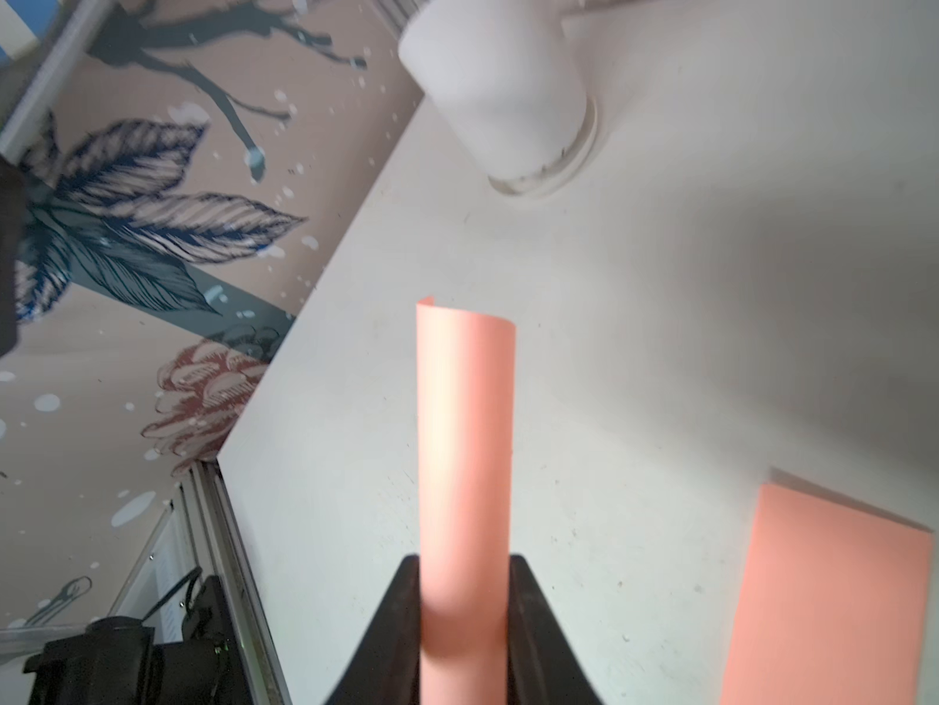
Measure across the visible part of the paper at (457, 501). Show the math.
Real span ≈ 1.7 cm
Edge pixels: (419, 501), (509, 501)
Span in the image = 509 - 419 = 90 px
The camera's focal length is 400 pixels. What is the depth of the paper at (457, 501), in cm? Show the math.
Depth = focal length * real span / span in the image = 400 * 1.7 / 90 = 7.6 cm
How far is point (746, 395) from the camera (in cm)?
22.9
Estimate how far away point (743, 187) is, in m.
0.272
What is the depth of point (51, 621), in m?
0.601
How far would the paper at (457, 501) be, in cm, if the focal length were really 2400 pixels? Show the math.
Depth = focal length * real span / span in the image = 2400 * 1.7 / 90 = 45.3 cm
